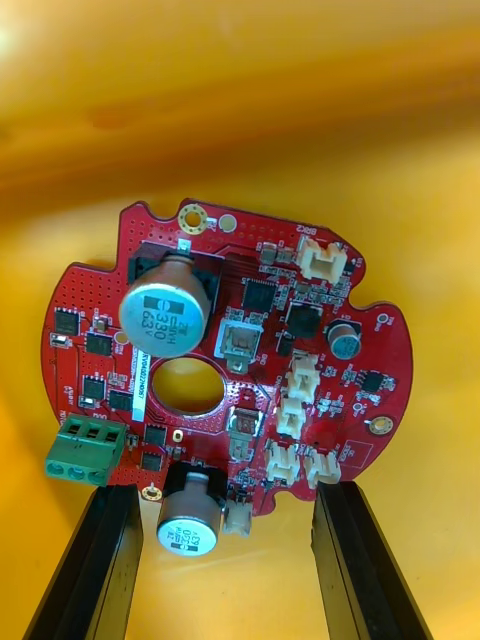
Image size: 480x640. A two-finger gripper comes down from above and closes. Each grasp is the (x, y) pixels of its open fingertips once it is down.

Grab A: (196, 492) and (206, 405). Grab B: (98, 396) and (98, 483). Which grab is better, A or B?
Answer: B

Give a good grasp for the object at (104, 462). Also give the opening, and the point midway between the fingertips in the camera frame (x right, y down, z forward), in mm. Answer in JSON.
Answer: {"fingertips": [[53, 484], [153, 405]], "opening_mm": 43, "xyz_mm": [-35, 37, 105]}

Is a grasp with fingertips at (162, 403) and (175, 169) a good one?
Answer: Yes

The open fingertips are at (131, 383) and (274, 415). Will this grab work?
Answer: No

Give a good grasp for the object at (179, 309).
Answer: [[75, 245], [249, 347]]

